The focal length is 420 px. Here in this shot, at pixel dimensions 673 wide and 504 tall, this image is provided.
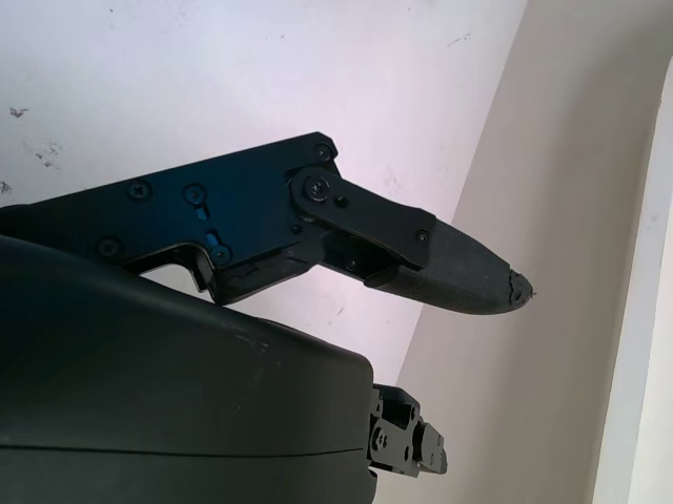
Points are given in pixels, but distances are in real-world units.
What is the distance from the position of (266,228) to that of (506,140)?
2.234 feet

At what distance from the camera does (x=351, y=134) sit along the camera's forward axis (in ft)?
1.21

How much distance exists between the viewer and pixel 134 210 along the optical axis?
0.07m

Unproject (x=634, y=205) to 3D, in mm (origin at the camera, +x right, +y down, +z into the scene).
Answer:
(417, -69, 591)

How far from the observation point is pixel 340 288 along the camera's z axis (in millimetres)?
412

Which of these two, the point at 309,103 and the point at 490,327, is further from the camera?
the point at 490,327

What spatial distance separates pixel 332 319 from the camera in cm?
41.0

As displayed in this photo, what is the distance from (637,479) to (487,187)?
420mm

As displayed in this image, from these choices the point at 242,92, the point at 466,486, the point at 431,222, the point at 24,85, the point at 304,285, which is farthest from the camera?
the point at 466,486

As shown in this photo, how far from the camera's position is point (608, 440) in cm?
45.1

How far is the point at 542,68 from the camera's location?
699 millimetres

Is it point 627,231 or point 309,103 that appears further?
point 627,231

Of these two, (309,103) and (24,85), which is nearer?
(24,85)

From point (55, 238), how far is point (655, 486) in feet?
2.09

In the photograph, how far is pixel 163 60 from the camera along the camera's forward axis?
208 mm

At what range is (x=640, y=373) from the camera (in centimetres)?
46.4

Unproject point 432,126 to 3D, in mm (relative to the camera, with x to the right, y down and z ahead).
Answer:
(110, -159, 519)

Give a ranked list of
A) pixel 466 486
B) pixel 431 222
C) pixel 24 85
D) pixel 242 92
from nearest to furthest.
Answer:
pixel 431 222 → pixel 24 85 → pixel 242 92 → pixel 466 486

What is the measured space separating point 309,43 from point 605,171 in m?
0.53

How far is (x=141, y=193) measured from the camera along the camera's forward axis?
0.07 metres

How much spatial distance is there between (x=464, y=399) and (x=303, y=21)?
0.49m

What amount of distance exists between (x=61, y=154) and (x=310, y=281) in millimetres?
224

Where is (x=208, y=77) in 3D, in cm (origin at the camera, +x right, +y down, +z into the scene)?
(-7.7, -10.0, 23.2)
